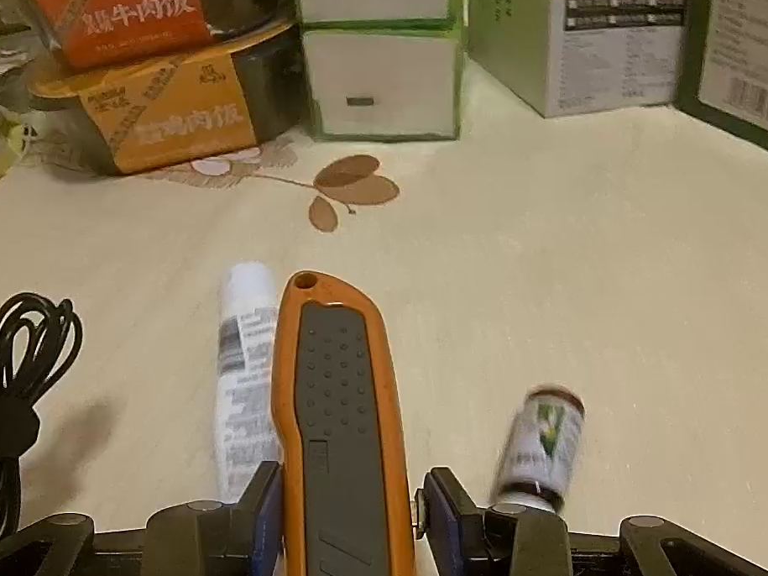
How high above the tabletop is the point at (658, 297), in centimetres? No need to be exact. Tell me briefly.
It's 0 cm up.
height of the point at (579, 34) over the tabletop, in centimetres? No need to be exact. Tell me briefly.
It's 6 cm up.
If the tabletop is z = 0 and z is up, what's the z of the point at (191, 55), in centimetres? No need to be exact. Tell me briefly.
It's 8 cm up.
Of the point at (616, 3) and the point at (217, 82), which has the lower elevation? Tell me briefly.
The point at (217, 82) is lower.
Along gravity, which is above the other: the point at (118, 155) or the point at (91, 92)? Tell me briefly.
It's the point at (91, 92).
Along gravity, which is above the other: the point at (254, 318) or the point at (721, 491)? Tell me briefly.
The point at (254, 318) is higher.
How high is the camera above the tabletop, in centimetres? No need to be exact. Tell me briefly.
It's 20 cm up.
